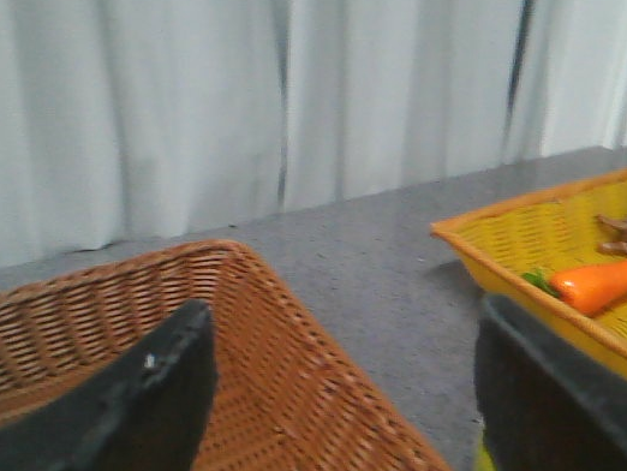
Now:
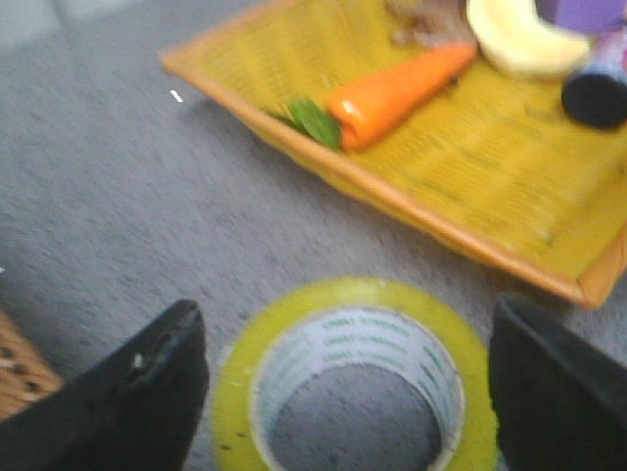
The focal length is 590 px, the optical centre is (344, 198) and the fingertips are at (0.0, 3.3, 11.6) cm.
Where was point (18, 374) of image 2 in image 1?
[359, 385]
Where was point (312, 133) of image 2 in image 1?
[546, 290]
